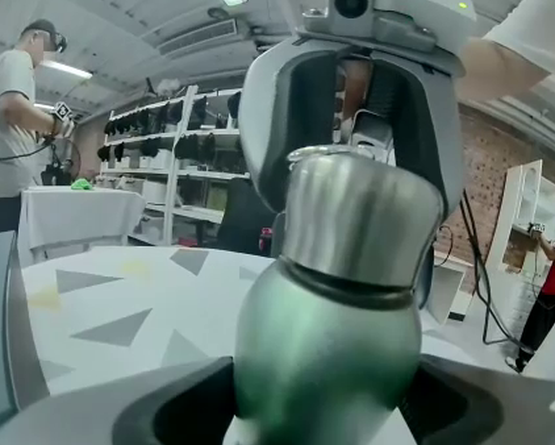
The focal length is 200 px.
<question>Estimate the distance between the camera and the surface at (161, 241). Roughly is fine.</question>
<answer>Around 2.3 m.</answer>
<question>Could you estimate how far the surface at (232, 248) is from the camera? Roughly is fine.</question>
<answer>Around 1.6 m.</answer>
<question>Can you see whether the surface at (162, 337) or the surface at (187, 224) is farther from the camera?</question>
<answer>The surface at (187, 224).</answer>
